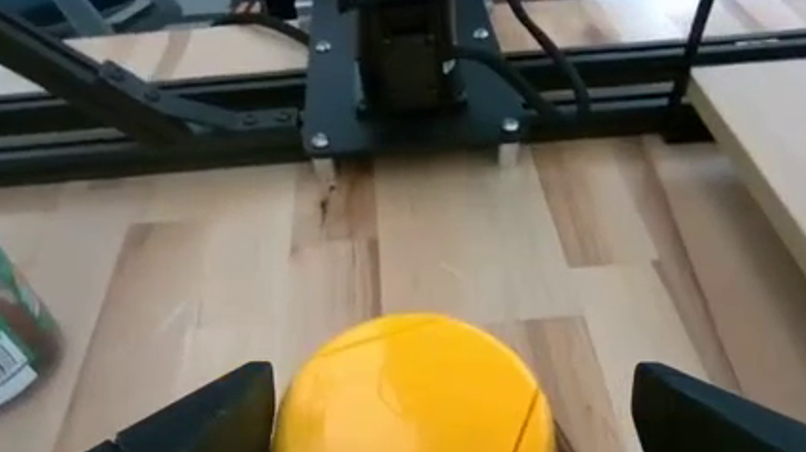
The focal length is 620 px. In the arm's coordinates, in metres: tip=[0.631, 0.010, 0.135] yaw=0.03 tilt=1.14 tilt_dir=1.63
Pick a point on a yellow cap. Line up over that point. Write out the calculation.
Yellow cap: at (411, 445)
Spot straight below the gripper: (460, 382)
Offset right in the image ≈ -0.008 m
Offset up in the image ≈ -0.015 m
Image right, in the arm's axes = (cos(yaw), sin(yaw)) = (cos(0.03), sin(0.03)) = (1.000, 0.030)
Image up, in the arm's axes = (-sin(yaw), cos(yaw)) = (-0.030, 1.000)
Move = offset right * image right + offset up * image up = -0.008 * (1.000, 0.030) + (-0.015) * (-0.030, 1.000) = (-0.008, -0.015) m
Goal = tip + move = (0.631, 0.010) + (-0.008, -0.015) = (0.623, -0.005) m
Distance to move = sqrt((-0.008)^2 + (-0.015)^2) = 0.017 m
Lined up before the move (within 0.02 m)? 0.017 < 0.02, so yes
